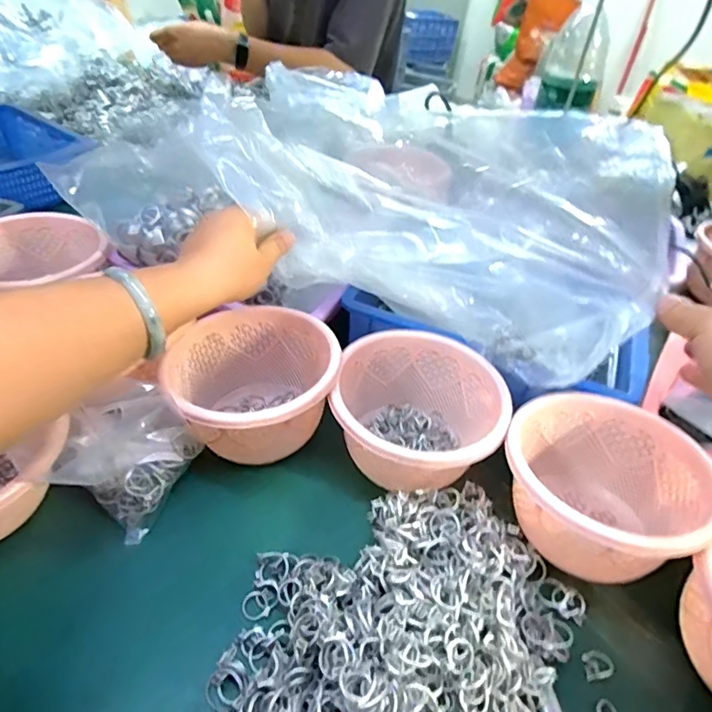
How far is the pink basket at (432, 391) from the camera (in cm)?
44.0
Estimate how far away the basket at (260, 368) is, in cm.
44.6
